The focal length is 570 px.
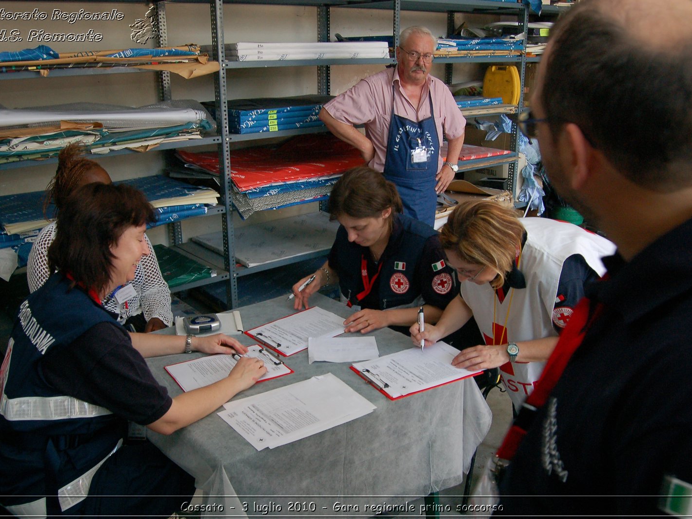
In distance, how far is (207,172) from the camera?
3107 mm

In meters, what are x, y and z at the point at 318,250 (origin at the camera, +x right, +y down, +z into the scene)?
(-0.16, -0.05, 3.40)

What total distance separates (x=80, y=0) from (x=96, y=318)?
2.20 meters

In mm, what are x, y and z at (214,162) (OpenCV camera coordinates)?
(-719, -532, 3135)

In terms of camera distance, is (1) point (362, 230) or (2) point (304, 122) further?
(2) point (304, 122)

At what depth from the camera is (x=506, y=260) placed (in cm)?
183

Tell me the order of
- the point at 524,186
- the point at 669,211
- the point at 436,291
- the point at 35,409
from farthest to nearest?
the point at 524,186
the point at 436,291
the point at 35,409
the point at 669,211

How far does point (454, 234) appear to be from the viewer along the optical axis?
1.86 meters

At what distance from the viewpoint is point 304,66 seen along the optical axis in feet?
12.5

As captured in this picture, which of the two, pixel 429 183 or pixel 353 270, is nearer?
pixel 353 270

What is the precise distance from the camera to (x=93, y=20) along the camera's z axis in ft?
9.72

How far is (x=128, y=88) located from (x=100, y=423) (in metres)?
2.26

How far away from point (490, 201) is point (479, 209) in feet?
0.27

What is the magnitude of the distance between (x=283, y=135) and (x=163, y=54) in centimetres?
80

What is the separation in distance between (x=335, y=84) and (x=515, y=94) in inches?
53.5

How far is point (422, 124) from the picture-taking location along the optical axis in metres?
3.30

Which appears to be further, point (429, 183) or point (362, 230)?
point (429, 183)

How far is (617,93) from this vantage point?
56cm

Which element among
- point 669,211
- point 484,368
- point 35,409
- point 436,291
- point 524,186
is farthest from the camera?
point 524,186

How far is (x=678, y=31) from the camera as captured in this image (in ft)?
1.77

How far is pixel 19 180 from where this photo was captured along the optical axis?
296cm

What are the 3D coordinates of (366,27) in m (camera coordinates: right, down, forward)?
(0.15, -1.63, 4.03)

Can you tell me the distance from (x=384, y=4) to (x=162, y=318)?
2.57m
